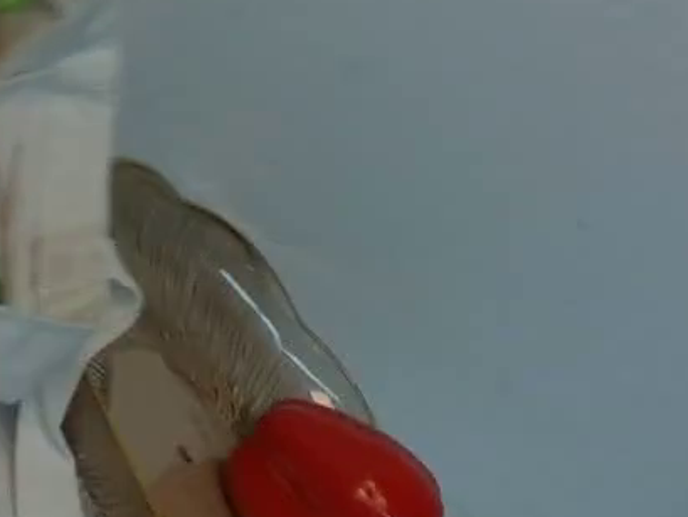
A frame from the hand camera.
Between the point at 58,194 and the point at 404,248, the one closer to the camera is the point at 58,194.
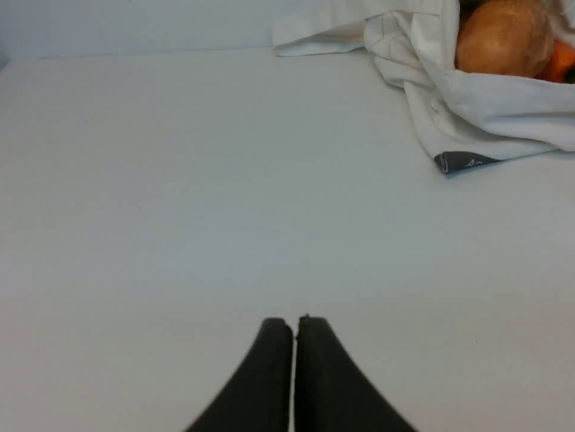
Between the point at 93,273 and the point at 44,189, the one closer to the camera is the point at 93,273.
